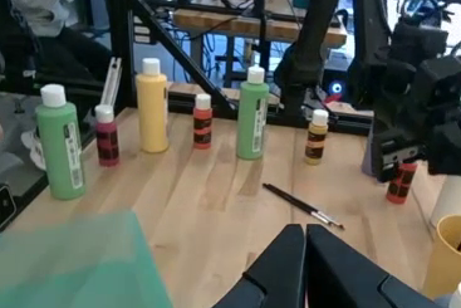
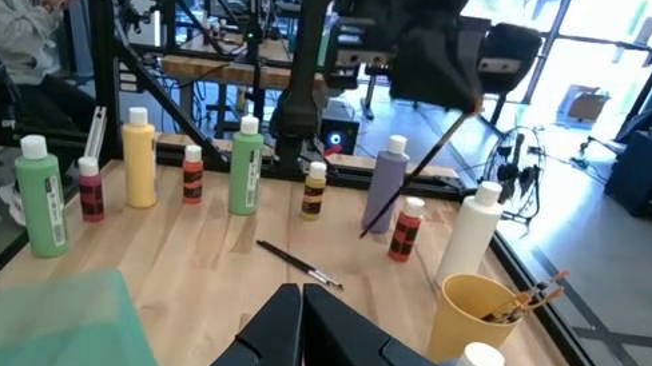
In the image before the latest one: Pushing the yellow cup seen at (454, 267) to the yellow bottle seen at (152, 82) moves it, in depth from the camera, farther
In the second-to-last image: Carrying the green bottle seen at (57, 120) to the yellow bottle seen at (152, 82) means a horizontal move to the right in the frame.
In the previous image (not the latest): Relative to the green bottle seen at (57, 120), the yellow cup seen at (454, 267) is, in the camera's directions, 47.6 cm right, 17.0 cm down and 10.3 cm back.
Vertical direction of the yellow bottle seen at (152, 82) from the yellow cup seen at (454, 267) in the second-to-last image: up
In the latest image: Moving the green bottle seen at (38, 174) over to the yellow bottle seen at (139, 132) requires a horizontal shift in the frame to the right.
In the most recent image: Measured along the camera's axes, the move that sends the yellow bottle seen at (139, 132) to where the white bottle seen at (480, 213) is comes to 46.9 cm right, 12.8 cm down and 10.9 cm back.
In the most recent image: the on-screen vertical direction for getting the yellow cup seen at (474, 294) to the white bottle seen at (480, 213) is up
